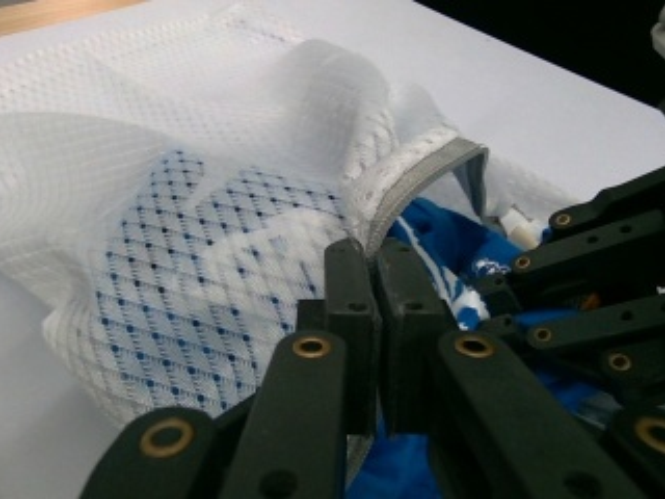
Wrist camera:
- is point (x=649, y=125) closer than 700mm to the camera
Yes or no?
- Yes.
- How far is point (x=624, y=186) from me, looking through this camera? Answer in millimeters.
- It's roughly 161mm from the lens.
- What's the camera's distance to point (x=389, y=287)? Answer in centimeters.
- Roughly 8.5cm.
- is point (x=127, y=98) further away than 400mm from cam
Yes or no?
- No.
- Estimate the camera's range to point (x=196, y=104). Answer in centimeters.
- About 28.0cm from the camera.
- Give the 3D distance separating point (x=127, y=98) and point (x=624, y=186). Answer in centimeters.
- Roughly 26.8cm.
